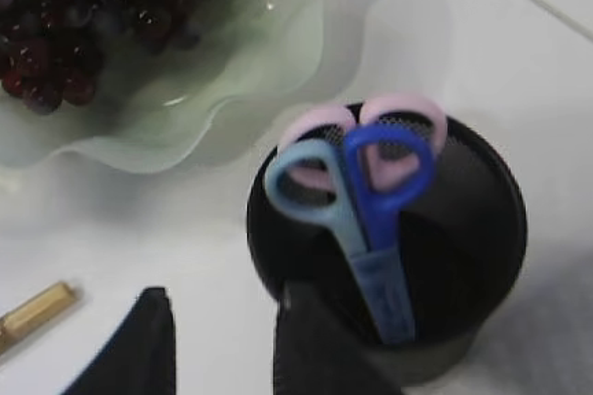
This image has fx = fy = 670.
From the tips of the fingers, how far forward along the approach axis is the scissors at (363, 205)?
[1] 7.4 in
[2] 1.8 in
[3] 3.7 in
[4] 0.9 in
[3] 3.7 in
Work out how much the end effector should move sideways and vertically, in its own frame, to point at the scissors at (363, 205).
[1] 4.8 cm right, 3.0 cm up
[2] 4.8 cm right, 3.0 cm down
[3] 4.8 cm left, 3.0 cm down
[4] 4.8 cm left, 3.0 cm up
[2] 4.8 cm right, 3.0 cm down
